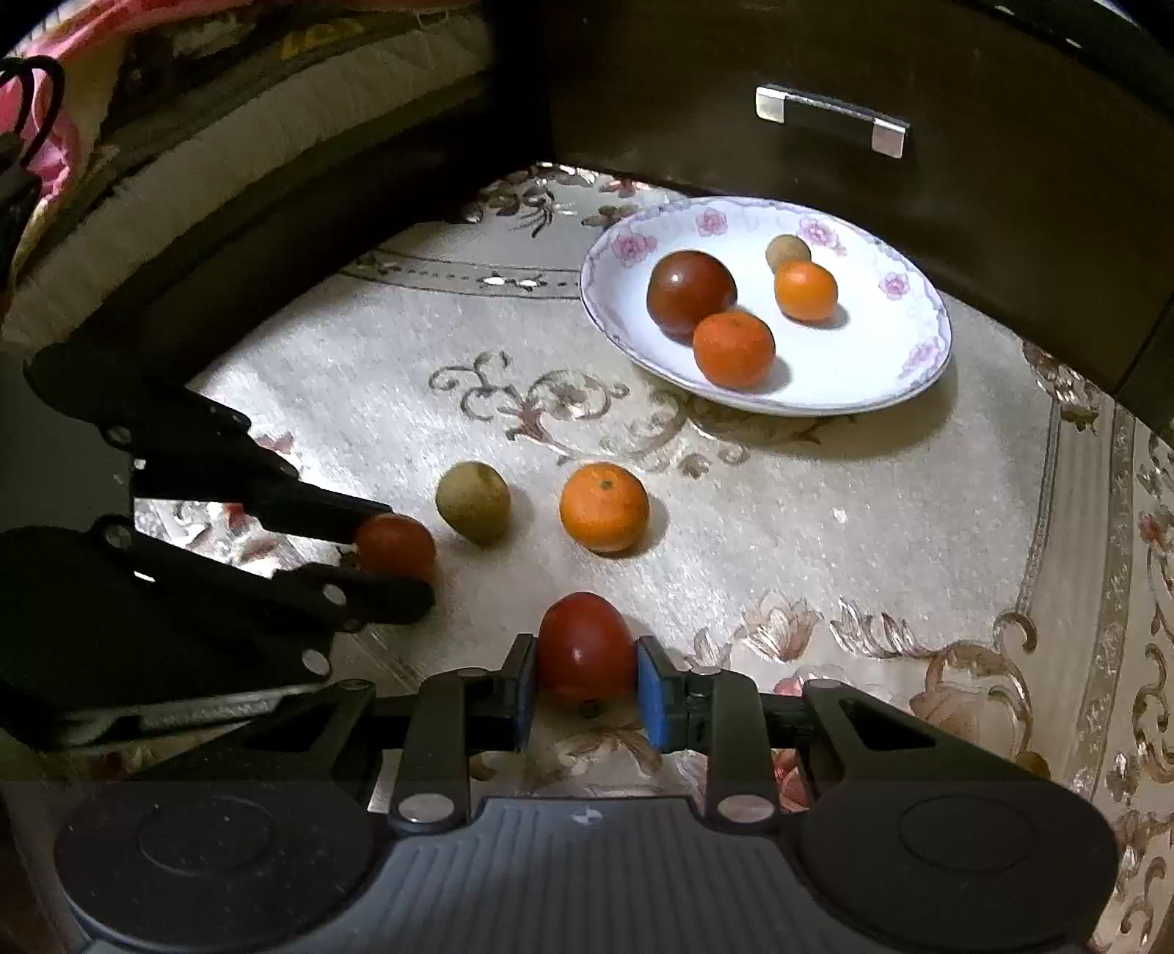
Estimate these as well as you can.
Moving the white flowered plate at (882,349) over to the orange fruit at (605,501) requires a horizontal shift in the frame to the left.
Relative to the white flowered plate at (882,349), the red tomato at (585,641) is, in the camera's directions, 0.142m left, 0.111m down and 0.095m back.
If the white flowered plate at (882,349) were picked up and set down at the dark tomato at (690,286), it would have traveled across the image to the left.
